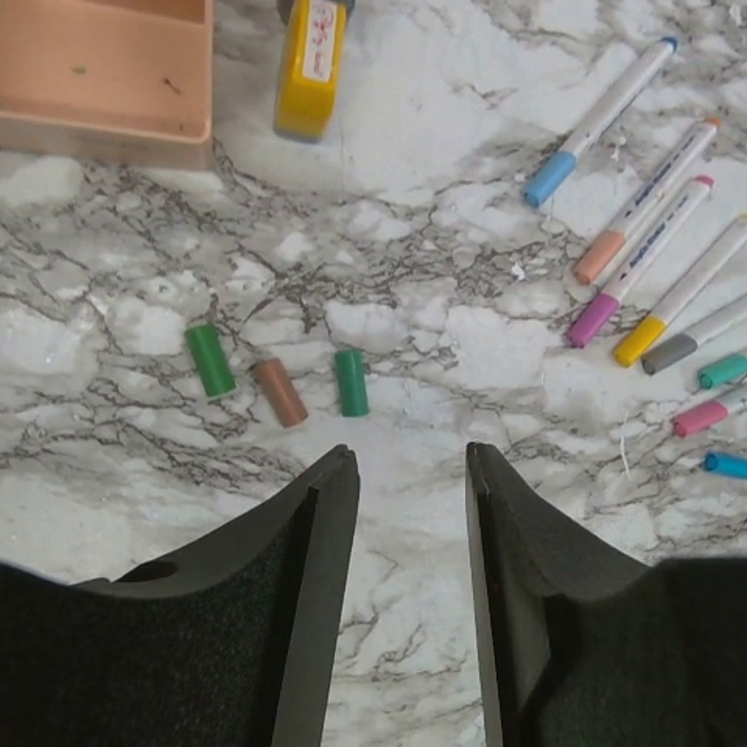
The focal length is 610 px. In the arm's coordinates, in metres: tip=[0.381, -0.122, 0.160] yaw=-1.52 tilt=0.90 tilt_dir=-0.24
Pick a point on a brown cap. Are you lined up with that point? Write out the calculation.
Brown cap: pixel (270, 372)
Where the gripper would land if lowered vertically: (318, 414)
Gap right in the picture ≈ -0.022 m
Gap up in the picture ≈ 0.019 m
Picture right, in the arm's axes = (cos(yaw), sin(yaw)) = (cos(-1.52), sin(-1.52)) = (0.051, -0.999)
Picture up, in the arm's axes = (-sin(yaw), cos(yaw)) = (0.999, 0.051)
Move = gap right × picture right + gap up × picture up = -0.022 × (0.051, -0.999) + 0.019 × (0.999, 0.051) = (0.018, 0.023) m
Target = tip + move = (0.381, -0.122) + (0.018, 0.023) = (0.399, -0.099) m
Distance to move = √(0.018² + 0.023²) = 0.029 m
Lined up (within 0.02 m)? 0.029 ≥ 0.02, so no
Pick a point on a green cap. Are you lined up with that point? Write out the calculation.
Green cap: pixel (733, 366)
Where the gripper would land if lowered vertically: (318, 414)
Gap right in the picture ≈ 0.236 m
Gap up in the picture ≈ 0.021 m
Picture right, in the arm's axes = (cos(yaw), sin(yaw)) = (cos(-1.52), sin(-1.52)) = (0.051, -0.999)
Picture up, in the arm's axes = (-sin(yaw), cos(yaw)) = (0.999, 0.051)
Move = gap right × picture right + gap up × picture up = 0.236 × (0.051, -0.999) + 0.021 × (0.999, 0.051) = (0.033, -0.235) m
Target = tip + move = (0.381, -0.122) + (0.033, -0.235) = (0.414, -0.357) m
Distance to move = √(0.033² + (-0.235)²) = 0.237 m
Lined up (within 0.02 m)? 0.237 ≥ 0.02, so no
